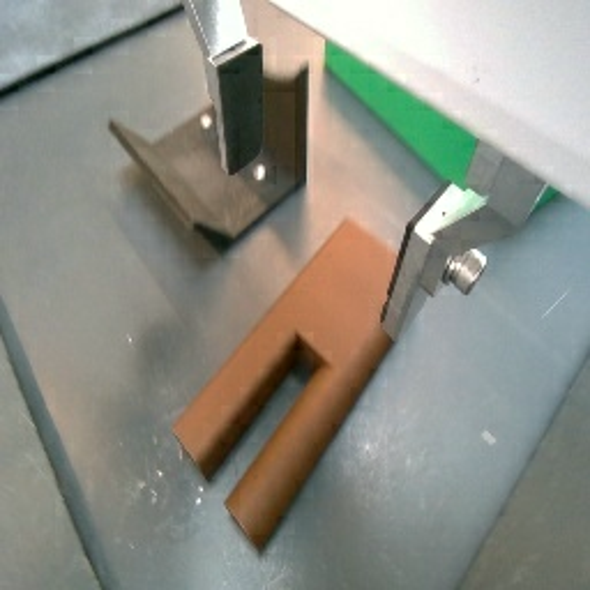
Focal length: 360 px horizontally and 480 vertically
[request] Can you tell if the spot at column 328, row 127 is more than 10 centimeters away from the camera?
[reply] Yes
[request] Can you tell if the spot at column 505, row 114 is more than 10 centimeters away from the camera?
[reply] No
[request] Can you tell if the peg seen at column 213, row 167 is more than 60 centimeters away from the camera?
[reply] No
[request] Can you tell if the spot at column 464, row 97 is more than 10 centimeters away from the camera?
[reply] No
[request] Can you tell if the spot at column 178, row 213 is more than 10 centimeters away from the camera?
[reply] Yes
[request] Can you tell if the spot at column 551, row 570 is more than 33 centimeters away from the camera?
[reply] No
